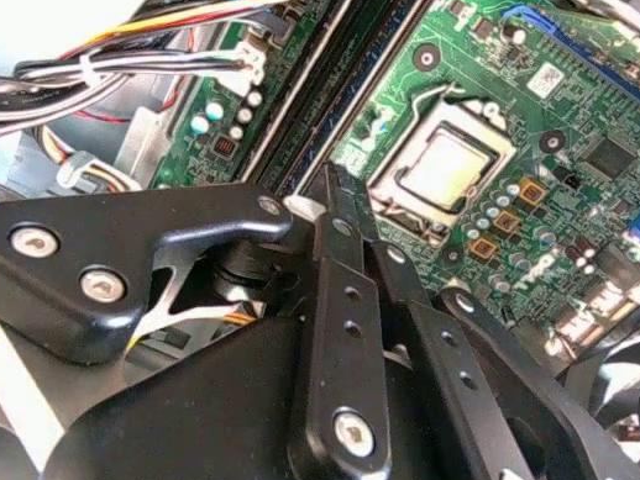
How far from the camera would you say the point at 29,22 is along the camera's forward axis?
212 millimetres

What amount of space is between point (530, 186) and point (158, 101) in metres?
0.18

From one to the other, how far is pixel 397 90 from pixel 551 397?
15.5 centimetres

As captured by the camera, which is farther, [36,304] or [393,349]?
[393,349]

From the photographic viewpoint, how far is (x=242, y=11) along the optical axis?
0.16 meters

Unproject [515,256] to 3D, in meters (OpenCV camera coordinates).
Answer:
(0.105, 0.009, 0.267)

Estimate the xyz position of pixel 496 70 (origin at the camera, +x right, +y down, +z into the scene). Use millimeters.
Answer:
(78, -75, 217)

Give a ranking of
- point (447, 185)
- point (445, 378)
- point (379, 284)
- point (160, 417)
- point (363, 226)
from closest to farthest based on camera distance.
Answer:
1. point (160, 417)
2. point (445, 378)
3. point (379, 284)
4. point (363, 226)
5. point (447, 185)

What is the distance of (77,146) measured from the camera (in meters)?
0.24

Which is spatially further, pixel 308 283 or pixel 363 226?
pixel 363 226

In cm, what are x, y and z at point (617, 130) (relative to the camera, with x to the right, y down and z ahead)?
(14.0, -5.2, 23.3)

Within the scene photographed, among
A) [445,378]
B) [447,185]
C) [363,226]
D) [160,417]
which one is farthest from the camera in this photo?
[447,185]

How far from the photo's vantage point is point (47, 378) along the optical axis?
67 millimetres

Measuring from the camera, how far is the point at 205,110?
215mm

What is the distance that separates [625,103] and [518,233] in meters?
0.08

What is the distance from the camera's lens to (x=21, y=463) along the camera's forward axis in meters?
0.22

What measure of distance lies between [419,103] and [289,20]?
0.241 ft

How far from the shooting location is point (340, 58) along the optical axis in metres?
0.21

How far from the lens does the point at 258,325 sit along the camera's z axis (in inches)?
3.40

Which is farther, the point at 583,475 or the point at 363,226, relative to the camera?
the point at 363,226

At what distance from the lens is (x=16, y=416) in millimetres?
69

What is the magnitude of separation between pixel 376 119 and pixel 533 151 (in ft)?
0.26

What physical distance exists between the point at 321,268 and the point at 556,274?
0.726 feet
